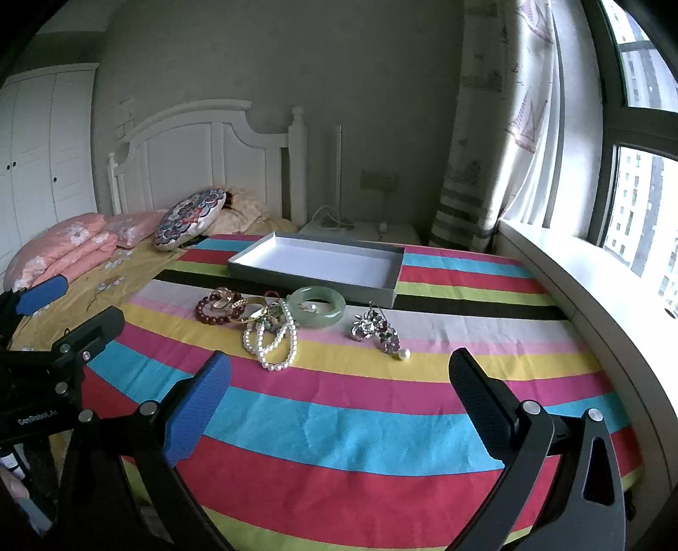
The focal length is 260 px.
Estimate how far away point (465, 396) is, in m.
0.087
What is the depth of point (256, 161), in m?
1.157
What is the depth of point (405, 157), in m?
1.059
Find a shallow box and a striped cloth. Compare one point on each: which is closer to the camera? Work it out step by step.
Shallow box: at (316, 265), depth: about 48.4 cm
Striped cloth: at (339, 424), depth: about 21.6 cm
Comparison: 21.6 < 48.4
Closer to the camera: striped cloth
